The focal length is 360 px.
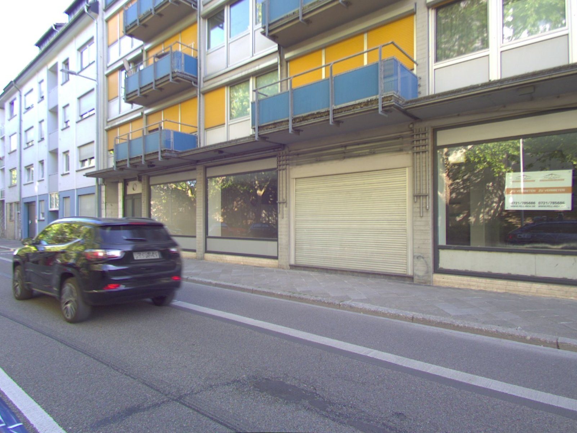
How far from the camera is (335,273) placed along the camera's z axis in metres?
9.53

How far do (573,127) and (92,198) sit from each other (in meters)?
20.3

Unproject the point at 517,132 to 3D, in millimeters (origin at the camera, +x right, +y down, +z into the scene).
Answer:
(4327, -1552, 7042)

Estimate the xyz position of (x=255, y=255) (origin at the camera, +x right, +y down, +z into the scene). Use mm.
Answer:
(-1066, 1189, 11345)

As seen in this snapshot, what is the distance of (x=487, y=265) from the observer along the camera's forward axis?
738 cm

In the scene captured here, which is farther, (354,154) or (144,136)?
(144,136)

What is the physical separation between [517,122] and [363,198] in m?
3.43

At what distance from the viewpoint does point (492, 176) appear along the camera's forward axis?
1284 cm

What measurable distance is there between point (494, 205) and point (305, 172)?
8.28m

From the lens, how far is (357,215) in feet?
30.2

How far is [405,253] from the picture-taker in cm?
841

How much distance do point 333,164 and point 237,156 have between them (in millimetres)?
3532

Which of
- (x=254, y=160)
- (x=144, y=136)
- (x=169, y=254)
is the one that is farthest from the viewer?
(x=144, y=136)

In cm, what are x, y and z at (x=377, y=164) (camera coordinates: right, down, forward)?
(213, -123, 882)

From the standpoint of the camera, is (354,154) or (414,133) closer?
(414,133)

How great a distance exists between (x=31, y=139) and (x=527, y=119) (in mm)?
31587

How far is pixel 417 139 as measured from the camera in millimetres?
8132

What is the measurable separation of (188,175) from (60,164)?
13804 millimetres

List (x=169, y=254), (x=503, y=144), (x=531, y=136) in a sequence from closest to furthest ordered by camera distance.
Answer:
1. (x=169, y=254)
2. (x=531, y=136)
3. (x=503, y=144)

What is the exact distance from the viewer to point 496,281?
23.8 ft

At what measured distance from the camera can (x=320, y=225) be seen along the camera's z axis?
985 cm

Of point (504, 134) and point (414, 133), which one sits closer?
point (504, 134)

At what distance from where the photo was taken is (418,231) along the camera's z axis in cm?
812
